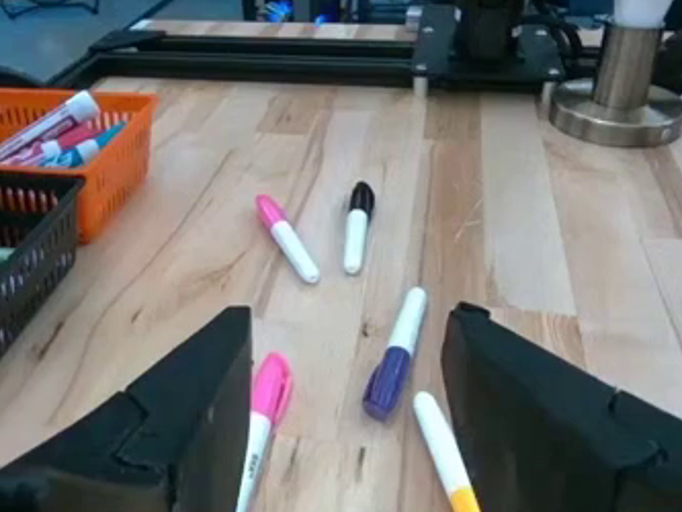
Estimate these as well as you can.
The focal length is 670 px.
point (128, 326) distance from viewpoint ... 33.1 cm
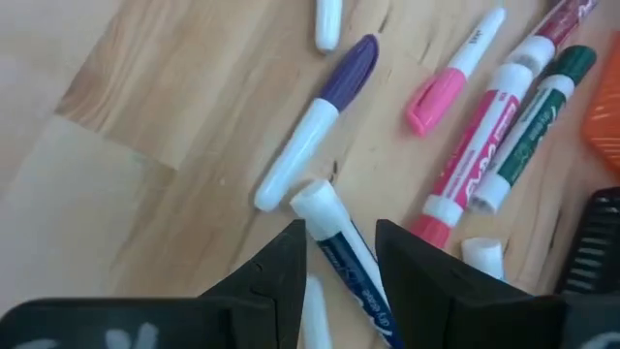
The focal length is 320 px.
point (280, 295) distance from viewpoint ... 6.2 cm
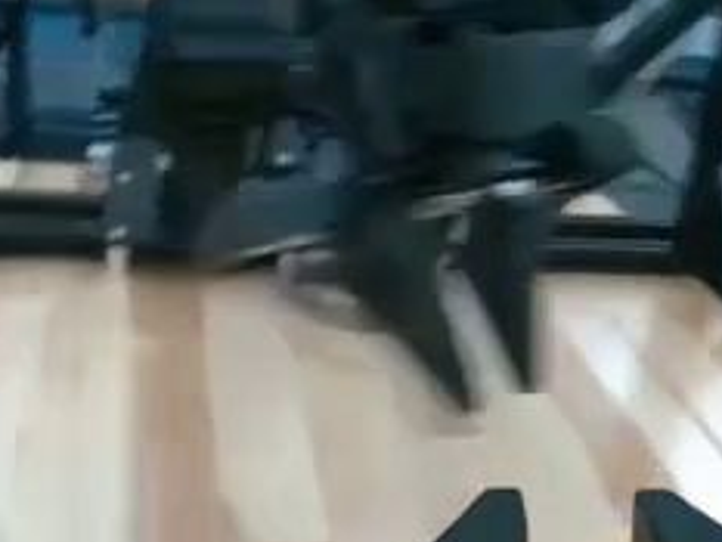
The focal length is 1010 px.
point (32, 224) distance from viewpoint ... 67.6 cm
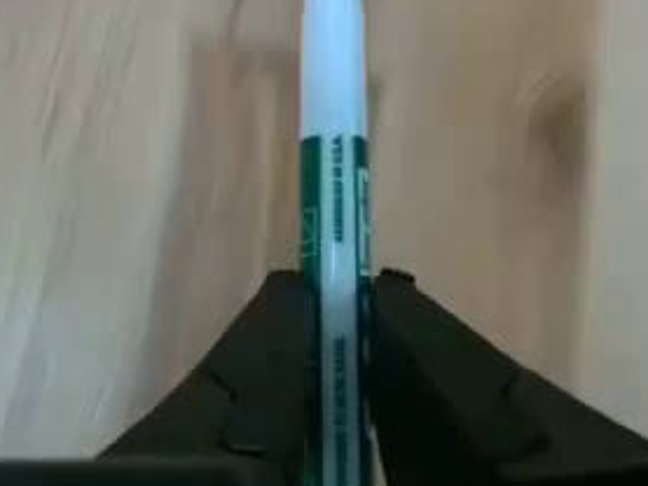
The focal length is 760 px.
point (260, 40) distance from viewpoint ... 14.9 cm
